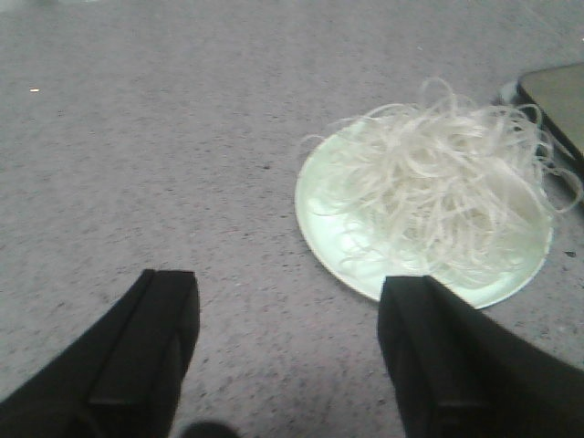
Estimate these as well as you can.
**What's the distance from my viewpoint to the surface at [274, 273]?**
0.318 metres.

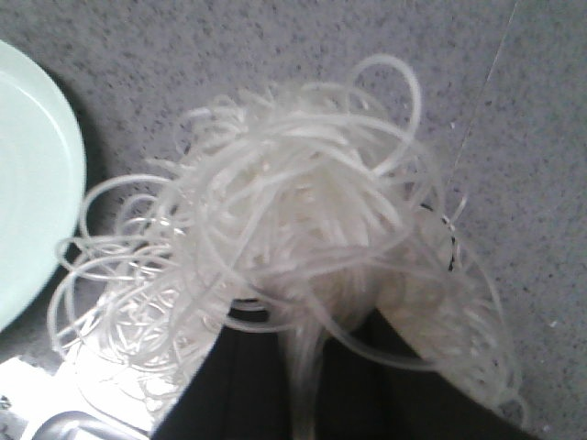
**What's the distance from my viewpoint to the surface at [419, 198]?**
0.246 metres.

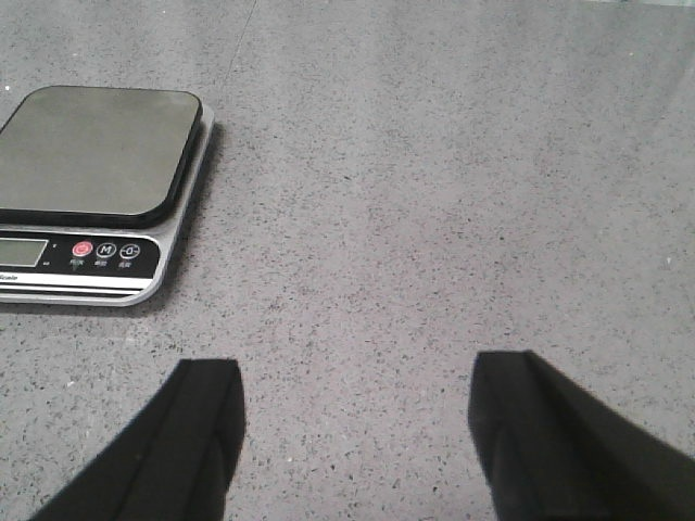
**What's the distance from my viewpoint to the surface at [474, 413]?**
0.106 metres.

